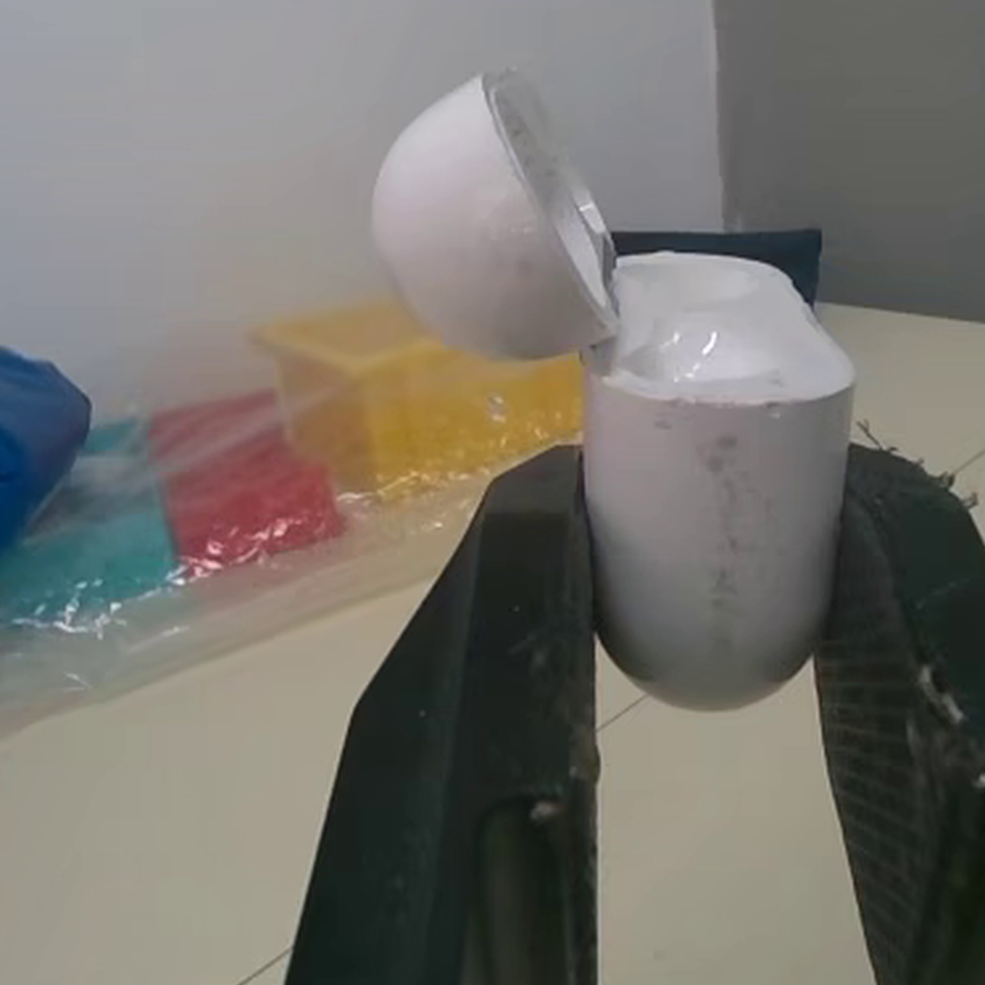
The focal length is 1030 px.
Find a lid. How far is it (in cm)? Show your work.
Position in the image: (491, 235)
Edges: (424, 111), (552, 353)
Apparent span = √((552 − 424)² + (353 − 111)²) = 274 px
Actual span ≈ 1.9 cm
Depth = focal length × actual span / apparent span = 1030 × 1.9 / 274 = 7.1 cm
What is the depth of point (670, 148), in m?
0.870
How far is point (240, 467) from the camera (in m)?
0.489
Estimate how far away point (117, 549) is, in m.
0.438
